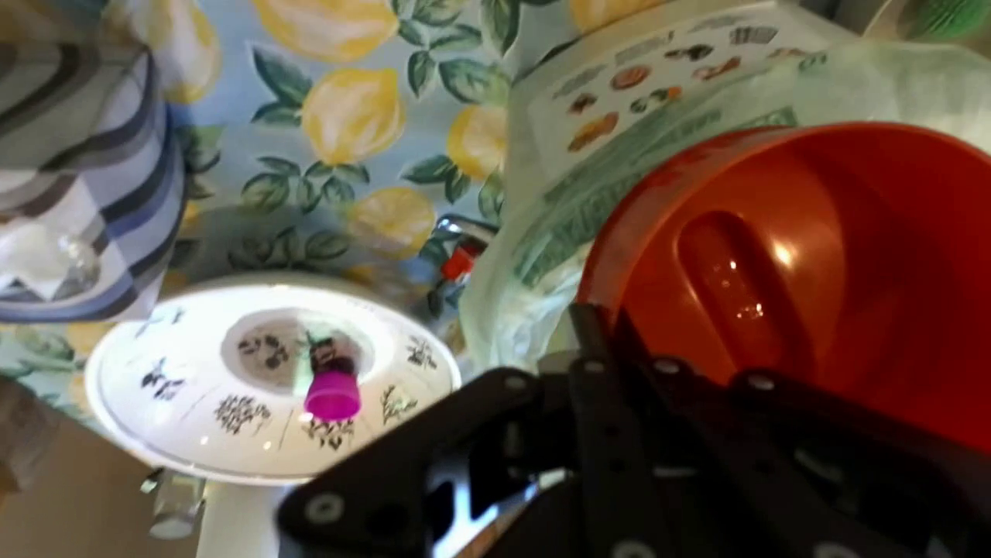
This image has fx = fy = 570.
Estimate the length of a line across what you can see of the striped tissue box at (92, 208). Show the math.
Real span ≈ 15.9 cm
Edges: (92, 45), (92, 319)
Span in the image = 319 - 45 = 274 px
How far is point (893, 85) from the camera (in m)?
0.22
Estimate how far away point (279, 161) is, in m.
0.43
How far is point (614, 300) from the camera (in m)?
0.16
